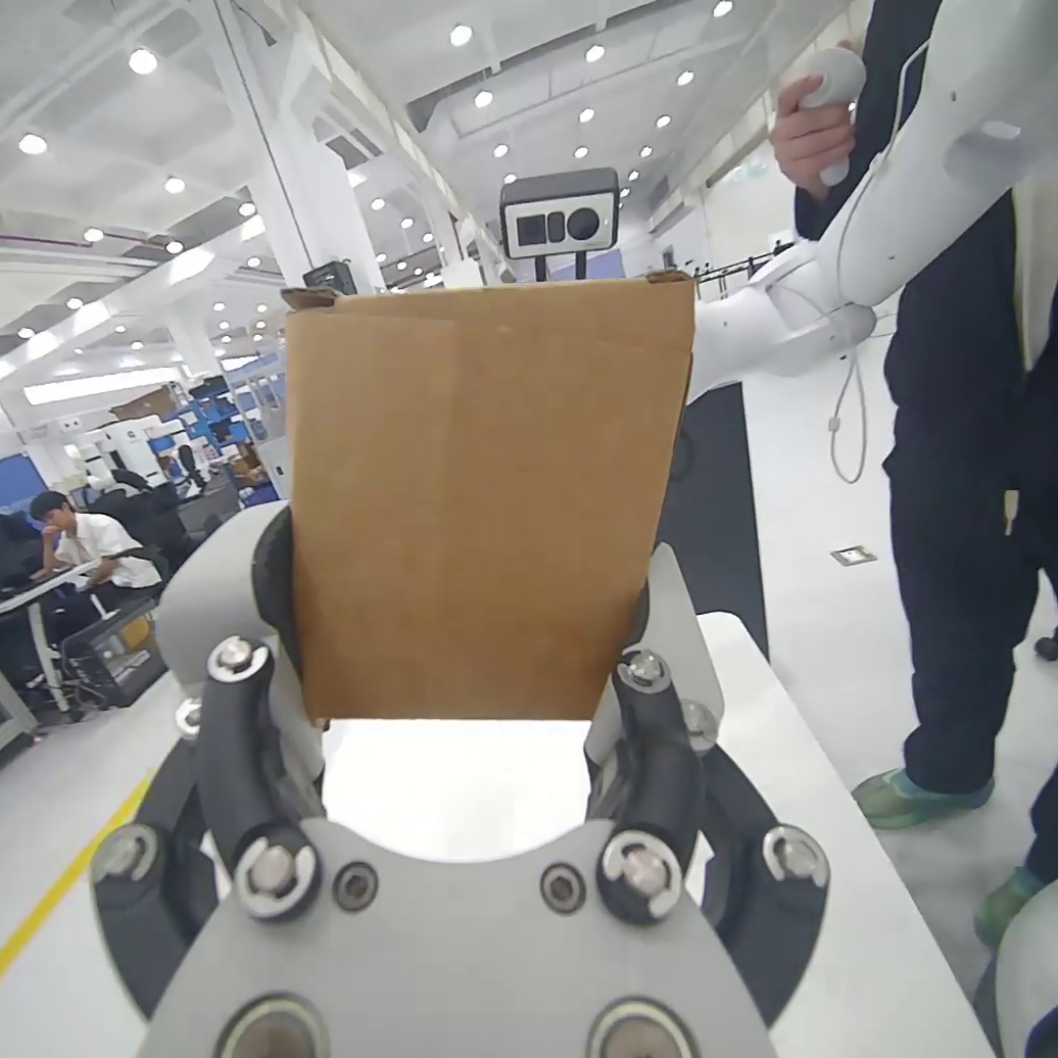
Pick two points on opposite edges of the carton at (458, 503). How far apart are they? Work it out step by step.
Physical size ≈ 7.9 cm
Edges: (290, 508), (664, 498)
Size in pixels = √((664 - 290)² + (508 - 498)²) = 374 px
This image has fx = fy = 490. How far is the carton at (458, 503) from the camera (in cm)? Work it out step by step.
Distance = focal length × physical size / size in pixels = 490 × 7.9 / 374 = 10.4 cm
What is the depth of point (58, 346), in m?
5.904
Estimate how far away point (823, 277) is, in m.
0.449
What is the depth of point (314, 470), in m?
0.100
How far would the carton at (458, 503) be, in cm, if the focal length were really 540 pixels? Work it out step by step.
Distance = focal length × physical size / size in pixels = 540 × 7.9 / 374 = 11.4 cm
